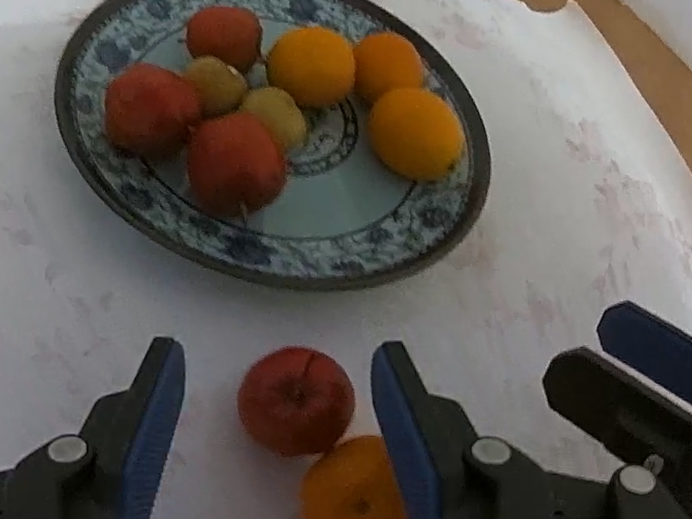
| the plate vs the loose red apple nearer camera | the loose red apple |
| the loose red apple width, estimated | 3.0 cm |
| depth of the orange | 10.7 cm |
